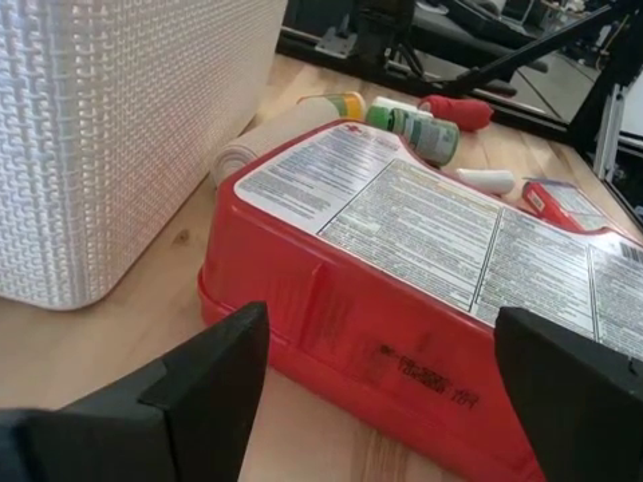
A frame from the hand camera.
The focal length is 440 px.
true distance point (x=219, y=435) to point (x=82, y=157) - 133 mm
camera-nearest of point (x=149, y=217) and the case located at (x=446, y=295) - the case located at (x=446, y=295)
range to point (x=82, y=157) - 166 mm
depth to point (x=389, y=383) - 188 mm
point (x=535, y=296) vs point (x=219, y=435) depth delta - 108 mm
